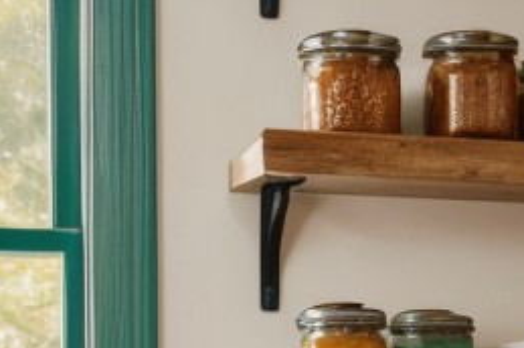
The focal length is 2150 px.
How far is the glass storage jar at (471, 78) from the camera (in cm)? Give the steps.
Endpoints: (470, 29), (470, 139)
True size ≈ 15.4 cm
Size in the image = 139 - 29 = 110 px
Depth = focal length * true size / size in the image = 2150 * 15.4 / 110 = 301.0 cm
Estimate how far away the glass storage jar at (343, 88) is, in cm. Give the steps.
Endpoints: (349, 29), (349, 133)
True size ≈ 14.4 cm
Size in the image = 133 - 29 = 104 px
Depth = focal length * true size / size in the image = 2150 * 14.4 / 104 = 297.7 cm
